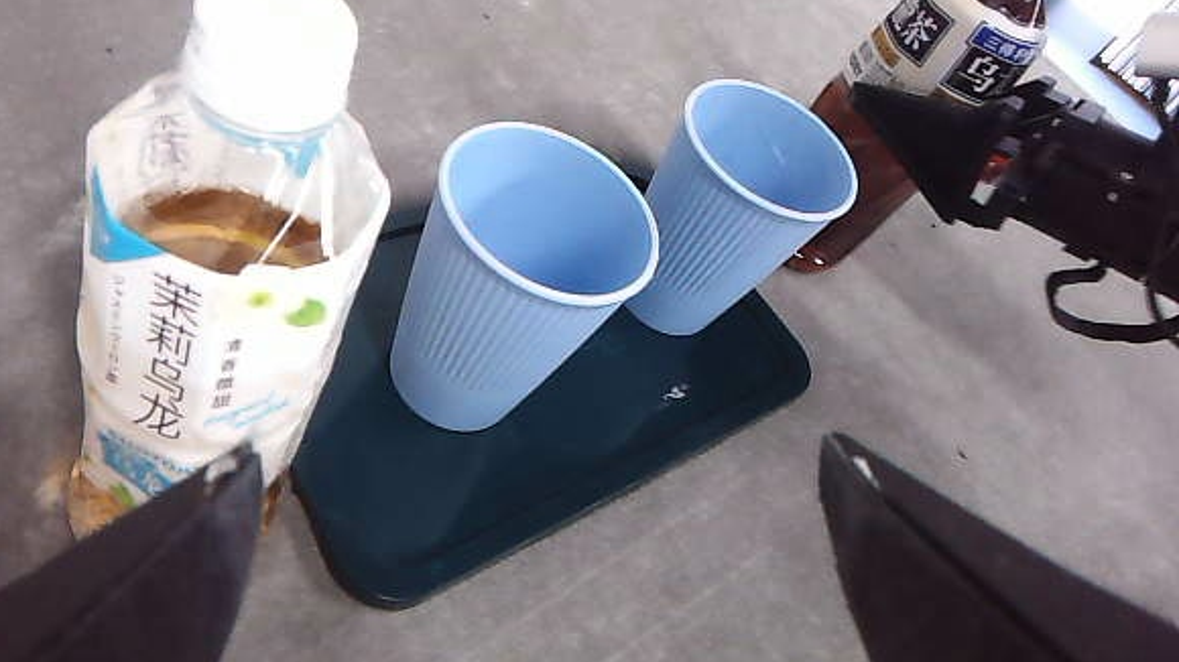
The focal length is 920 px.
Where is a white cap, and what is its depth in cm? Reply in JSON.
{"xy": [269, 51], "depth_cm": 17.1}
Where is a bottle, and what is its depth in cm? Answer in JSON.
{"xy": [236, 191], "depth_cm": 18.4}
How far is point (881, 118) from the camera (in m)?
0.44
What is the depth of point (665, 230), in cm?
41.1
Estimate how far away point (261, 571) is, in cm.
31.6
